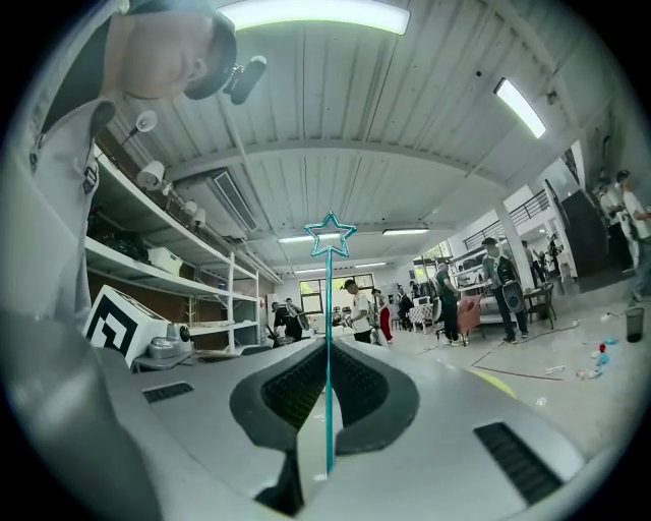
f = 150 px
[INFO] distance camera to pixel (234, 236) (meters): 2.55
[INFO] pixel (390, 214) vs pixel (453, 296) nearer camera: pixel (453, 296)
[INFO] pixel (388, 190) depth (from camera) (meters): 2.44
